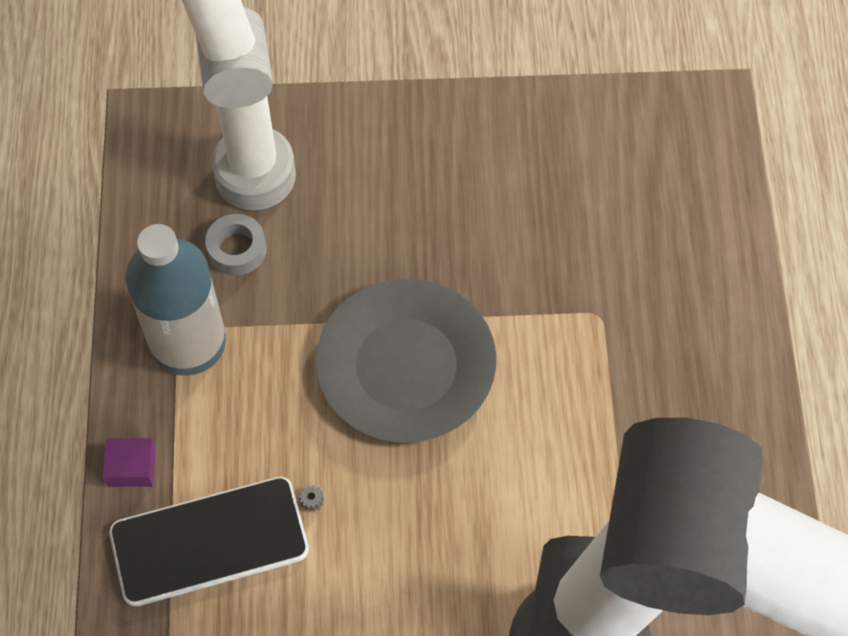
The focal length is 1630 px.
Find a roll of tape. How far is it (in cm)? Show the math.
Position in the image: (230, 229)
Edges: (228, 214), (243, 273)
Span in the image = √((243 − 228)² + (273 − 214)²) = 61 px
Physical span ≈ 5.7 cm
Distance = focal length × physical span ÷ span in the image = 1630 × 5.7 ÷ 61 = 152.3 cm
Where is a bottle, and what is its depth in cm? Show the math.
Position in the image: (175, 302)
Edges: (135, 310), (214, 288)
Span in the image = √((214 − 135)² + (310 − 288)²) = 82 px
Physical span ≈ 6.5 cm
Distance = focal length × physical span ÷ span in the image = 1630 × 6.5 ÷ 82 = 129.2 cm
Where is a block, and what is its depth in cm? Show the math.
Position in the image: (129, 462)
Edges: (104, 462), (154, 462)
Span in the image = 154 − 104 = 50 px
Physical span ≈ 4.2 cm
Distance = focal length × physical span ÷ span in the image = 1630 × 4.2 ÷ 50 = 136.9 cm
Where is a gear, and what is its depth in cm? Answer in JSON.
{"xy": [309, 494], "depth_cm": 135.6}
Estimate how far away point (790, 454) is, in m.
1.380
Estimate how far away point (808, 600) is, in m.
0.961
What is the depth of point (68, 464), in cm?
213.5
